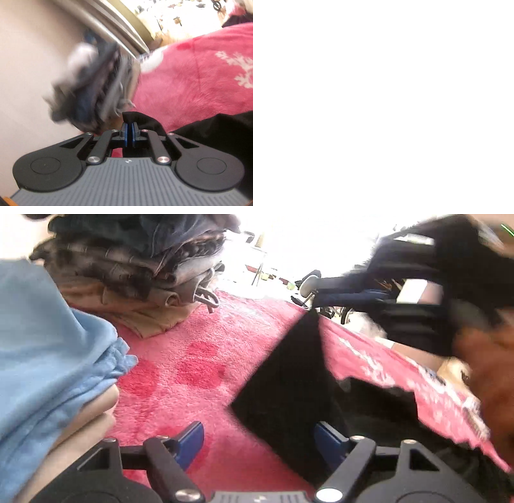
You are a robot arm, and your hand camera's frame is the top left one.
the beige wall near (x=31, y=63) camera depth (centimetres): 82.8
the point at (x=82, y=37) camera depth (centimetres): 119.9
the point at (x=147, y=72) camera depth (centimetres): 37.6
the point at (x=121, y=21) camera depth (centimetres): 117.1
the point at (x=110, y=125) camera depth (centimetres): 30.2
